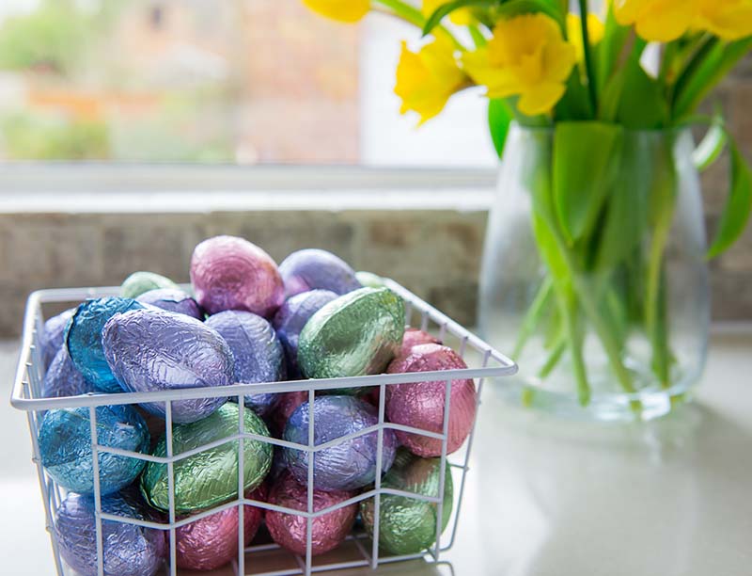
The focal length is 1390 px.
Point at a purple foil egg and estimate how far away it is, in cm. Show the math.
Pixel: (168, 359)
Edges: (104, 327), (228, 385)
Apparent size = √((228 − 104)² + (385 − 327)²) = 137 px
Real size ≈ 4.8 cm
Depth = focal length × real size ÷ apparent size = 1390 × 4.8 ÷ 137 = 48.7 cm
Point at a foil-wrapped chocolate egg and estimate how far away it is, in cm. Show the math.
Pixel: (209, 463)
Edges: (146, 497), (267, 428)
Apparent size = √((267 − 146)² + (497 − 428)²) = 139 px
Real size ≈ 5.0 cm
Depth = focal length × real size ÷ apparent size = 1390 × 5.0 ÷ 139 = 50.0 cm
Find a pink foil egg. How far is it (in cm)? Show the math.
Pixel: (430, 400)
Edges: (424, 344), (437, 456)
Apparent size = √((437 − 424)² + (456 − 344)²) = 113 px
Real size ≈ 4.3 cm
Depth = focal length × real size ÷ apparent size = 1390 × 4.3 ÷ 113 = 52.9 cm
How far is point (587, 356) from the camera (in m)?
0.696
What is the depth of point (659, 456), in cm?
65.4
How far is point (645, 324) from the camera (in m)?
0.687
